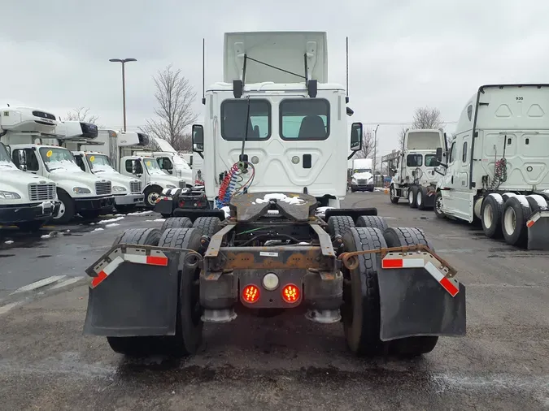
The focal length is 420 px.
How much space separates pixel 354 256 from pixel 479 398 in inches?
50.8

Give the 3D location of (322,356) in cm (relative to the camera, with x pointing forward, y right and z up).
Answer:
(358, 41, -128)

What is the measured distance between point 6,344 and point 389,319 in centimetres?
347

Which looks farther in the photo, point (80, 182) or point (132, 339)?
point (80, 182)

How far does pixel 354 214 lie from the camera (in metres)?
5.26

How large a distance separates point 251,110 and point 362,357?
3791 millimetres

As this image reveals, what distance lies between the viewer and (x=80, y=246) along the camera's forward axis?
9328 millimetres

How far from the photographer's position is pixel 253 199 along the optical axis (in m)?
4.73

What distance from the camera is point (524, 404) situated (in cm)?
284

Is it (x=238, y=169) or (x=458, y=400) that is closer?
(x=458, y=400)

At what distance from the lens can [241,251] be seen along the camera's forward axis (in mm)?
3059

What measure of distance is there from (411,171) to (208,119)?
16995 mm

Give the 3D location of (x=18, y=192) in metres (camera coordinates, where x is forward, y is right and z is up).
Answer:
(9.80, -5.95, 0.29)

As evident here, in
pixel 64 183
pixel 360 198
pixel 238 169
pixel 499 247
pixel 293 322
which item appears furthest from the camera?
pixel 360 198

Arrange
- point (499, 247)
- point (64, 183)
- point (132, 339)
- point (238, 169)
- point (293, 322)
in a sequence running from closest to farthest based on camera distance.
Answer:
point (132, 339) < point (293, 322) < point (238, 169) < point (499, 247) < point (64, 183)

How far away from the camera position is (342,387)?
308 centimetres

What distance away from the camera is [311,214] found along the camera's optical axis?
4543 mm

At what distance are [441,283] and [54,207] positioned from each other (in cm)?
1074

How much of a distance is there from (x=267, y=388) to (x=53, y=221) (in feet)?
41.3

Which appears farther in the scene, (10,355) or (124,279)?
(10,355)

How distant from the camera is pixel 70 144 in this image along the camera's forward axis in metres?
16.1

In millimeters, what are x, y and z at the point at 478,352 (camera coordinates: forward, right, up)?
(3693, 1786, -1291)

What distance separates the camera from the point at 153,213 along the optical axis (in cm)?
1722
